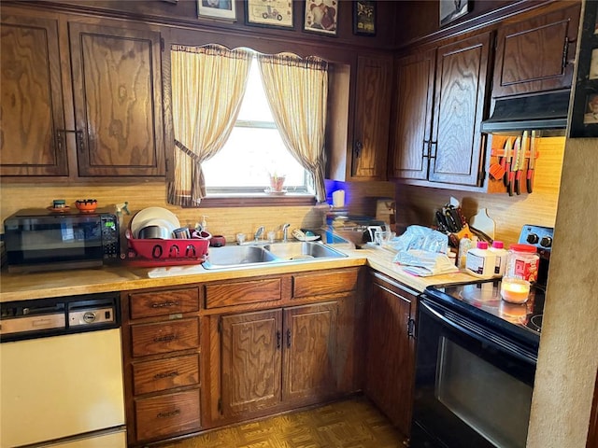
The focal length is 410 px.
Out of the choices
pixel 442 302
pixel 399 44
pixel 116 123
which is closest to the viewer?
pixel 442 302

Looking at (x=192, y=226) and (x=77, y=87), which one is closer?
(x=77, y=87)

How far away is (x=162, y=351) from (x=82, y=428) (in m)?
0.48

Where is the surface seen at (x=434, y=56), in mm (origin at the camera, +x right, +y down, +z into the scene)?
(779, -961, 2365)

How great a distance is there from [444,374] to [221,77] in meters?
2.06

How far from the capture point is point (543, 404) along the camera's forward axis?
0.93 metres

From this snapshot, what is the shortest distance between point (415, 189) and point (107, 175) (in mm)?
2049

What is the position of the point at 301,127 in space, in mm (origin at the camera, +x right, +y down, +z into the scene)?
(16, -648, 2768)

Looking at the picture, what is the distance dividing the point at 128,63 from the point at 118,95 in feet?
0.55

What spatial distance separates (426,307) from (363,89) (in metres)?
1.47

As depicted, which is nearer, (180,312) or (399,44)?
(180,312)

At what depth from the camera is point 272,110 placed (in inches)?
106

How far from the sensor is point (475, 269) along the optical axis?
208cm

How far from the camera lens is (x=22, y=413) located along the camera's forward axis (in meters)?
1.82

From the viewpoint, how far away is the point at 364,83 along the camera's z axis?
2.64 m

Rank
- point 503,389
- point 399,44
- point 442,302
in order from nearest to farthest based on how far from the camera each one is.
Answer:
point 503,389
point 442,302
point 399,44

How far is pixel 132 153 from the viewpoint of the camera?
2178 millimetres

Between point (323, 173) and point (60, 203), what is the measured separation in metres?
1.62

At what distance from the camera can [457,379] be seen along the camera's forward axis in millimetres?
1756

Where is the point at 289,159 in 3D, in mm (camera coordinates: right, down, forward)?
(-69, -459, 2920)

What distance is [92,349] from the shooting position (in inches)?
74.4

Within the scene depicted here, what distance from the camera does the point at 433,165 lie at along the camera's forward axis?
2.41 metres

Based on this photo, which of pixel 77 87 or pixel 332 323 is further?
pixel 332 323
